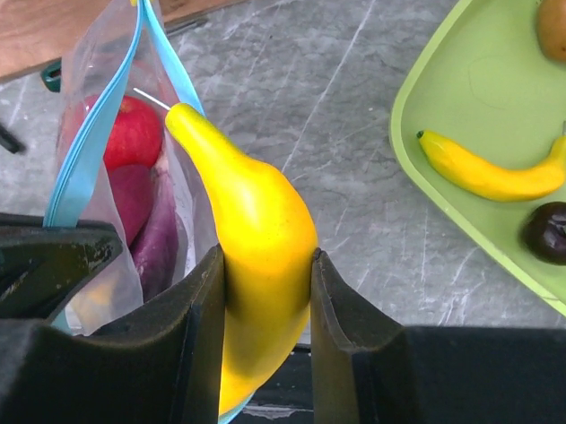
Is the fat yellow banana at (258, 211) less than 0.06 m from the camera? No
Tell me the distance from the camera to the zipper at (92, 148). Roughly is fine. Estimated at 0.15 m.
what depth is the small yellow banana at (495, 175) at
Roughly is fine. 0.37 m or so.
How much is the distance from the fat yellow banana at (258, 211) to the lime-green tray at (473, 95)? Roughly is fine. It comes to 0.36 m.
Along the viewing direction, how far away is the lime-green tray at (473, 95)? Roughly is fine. Estimated at 0.40 m.
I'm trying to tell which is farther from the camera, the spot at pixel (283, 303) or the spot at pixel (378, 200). Farther: the spot at pixel (378, 200)
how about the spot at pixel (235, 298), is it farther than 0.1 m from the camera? Yes
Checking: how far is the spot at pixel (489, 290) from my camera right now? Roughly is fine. About 0.42 m from the camera.
